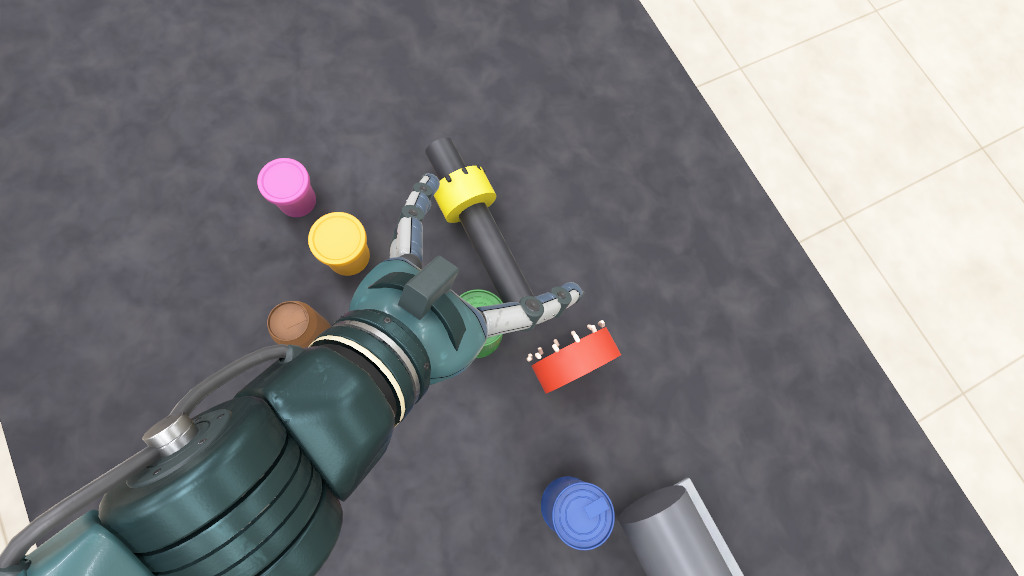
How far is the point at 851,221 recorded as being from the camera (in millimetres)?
1693

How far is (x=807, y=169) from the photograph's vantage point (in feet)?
5.676

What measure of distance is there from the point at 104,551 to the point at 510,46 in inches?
31.07

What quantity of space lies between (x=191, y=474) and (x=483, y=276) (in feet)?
1.783

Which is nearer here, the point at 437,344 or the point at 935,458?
the point at 437,344

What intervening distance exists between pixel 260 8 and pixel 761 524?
38.50 inches

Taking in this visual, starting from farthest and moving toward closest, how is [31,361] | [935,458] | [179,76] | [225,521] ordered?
[179,76] → [935,458] → [31,361] → [225,521]

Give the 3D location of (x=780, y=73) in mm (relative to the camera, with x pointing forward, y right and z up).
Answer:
(1821, 902, 721)

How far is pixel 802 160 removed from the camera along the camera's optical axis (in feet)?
5.700

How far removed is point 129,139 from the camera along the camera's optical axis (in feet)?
2.375

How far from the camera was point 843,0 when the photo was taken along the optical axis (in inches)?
75.91

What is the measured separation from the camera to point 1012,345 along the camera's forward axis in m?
1.625

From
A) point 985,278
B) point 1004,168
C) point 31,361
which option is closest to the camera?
point 31,361

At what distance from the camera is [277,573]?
195mm

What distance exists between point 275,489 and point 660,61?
2.686 feet

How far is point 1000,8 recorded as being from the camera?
1.979 m

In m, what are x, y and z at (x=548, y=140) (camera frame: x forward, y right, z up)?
(0.775, 0.052, 0.211)

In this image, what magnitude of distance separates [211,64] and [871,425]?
1019 mm

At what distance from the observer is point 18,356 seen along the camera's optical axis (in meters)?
0.641

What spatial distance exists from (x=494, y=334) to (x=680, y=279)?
18.62 inches

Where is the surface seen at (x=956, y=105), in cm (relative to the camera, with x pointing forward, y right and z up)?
(184.6, 151.4, 62.2)

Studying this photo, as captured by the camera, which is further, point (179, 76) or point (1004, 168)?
point (1004, 168)
